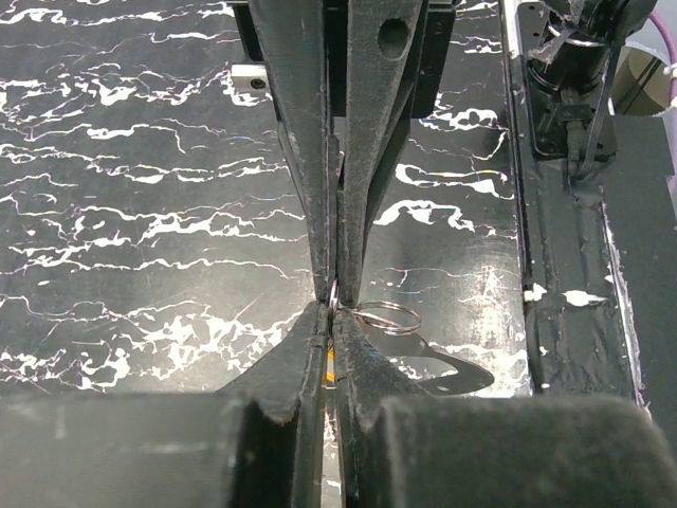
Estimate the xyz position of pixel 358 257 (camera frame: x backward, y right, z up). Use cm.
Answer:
(-14.0, 0.6, -0.1)

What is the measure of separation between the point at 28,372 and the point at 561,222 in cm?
46.0

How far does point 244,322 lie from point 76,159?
263 millimetres

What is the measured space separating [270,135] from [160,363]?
0.235 meters

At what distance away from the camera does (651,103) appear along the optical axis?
42.7cm

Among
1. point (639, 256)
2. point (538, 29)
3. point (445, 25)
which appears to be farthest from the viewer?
point (538, 29)

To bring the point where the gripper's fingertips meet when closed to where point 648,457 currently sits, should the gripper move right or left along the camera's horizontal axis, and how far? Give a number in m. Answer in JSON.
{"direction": "right", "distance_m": 0.024}

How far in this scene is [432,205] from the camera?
401 mm

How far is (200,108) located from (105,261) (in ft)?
0.609

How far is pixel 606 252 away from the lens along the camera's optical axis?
1.208 ft

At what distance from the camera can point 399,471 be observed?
0.034 m

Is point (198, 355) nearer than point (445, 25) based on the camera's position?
No

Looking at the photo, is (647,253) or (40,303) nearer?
(647,253)

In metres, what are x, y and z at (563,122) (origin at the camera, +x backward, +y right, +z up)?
(-0.411, 0.202, 0.118)

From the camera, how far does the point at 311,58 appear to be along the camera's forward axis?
11.9 centimetres

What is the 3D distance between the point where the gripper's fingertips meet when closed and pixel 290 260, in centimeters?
24.5

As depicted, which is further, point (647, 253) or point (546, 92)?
point (546, 92)

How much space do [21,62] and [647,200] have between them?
68.1cm

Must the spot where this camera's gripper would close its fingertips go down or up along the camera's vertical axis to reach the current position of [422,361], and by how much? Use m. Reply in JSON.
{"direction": "down", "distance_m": 0.062}

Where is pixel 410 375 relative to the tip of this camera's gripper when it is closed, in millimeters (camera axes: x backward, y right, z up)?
(-192, 57, -71)

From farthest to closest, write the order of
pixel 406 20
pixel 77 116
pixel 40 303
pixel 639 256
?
pixel 77 116, pixel 40 303, pixel 639 256, pixel 406 20

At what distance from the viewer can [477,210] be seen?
0.395 m

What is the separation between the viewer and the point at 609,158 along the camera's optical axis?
15.85 inches

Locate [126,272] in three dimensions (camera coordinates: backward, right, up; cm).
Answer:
(-40.2, -18.8, -1.6)

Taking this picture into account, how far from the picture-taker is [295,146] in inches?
5.02

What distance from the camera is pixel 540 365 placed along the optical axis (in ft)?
1.109

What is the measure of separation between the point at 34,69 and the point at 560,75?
57.2cm
